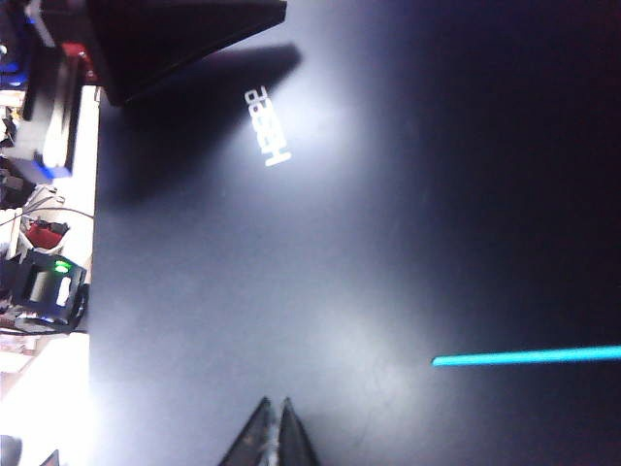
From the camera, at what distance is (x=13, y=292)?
0.429 m

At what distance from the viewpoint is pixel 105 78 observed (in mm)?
166

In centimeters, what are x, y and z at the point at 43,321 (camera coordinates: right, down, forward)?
(-28.2, 9.3, 45.8)

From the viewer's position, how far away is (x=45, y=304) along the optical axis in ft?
1.474

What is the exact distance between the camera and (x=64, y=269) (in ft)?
1.538

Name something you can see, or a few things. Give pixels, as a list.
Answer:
- logo (266, 126)

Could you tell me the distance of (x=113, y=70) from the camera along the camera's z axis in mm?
166

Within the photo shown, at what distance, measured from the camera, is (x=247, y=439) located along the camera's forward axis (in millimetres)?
80

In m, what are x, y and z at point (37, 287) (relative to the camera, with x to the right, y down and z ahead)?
(-0.281, 0.057, 0.446)

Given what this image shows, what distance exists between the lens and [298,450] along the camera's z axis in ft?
0.253

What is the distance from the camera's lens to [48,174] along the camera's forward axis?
0.502ft
